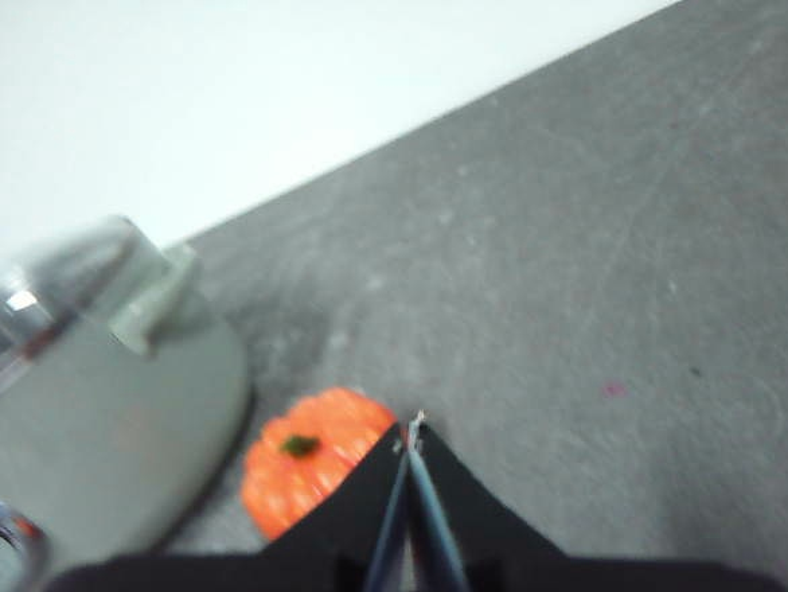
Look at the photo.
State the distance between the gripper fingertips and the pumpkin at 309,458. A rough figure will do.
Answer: Estimated at 15 centimetres.
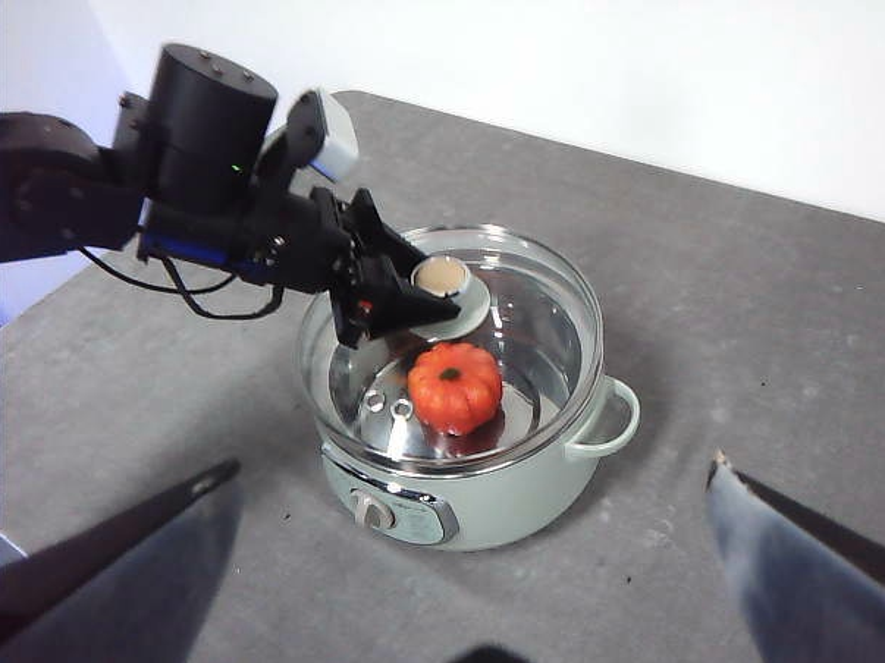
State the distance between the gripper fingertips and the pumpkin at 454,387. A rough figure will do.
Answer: Estimated at 40 centimetres.
